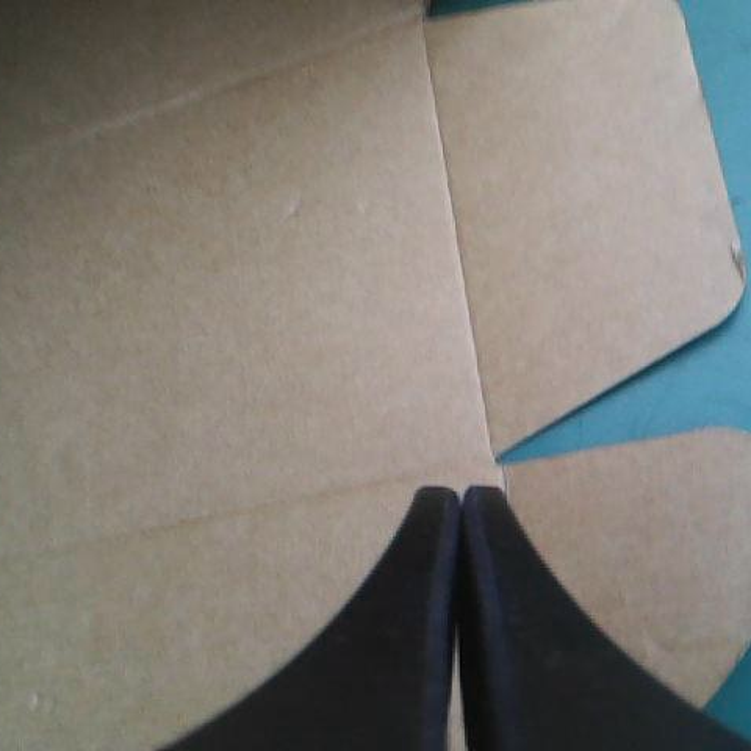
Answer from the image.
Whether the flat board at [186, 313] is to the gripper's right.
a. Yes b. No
b
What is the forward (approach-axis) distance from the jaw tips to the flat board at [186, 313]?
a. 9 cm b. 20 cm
b
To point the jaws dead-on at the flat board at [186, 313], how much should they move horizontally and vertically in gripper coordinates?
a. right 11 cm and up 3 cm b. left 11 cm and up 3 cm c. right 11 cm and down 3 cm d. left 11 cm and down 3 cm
d
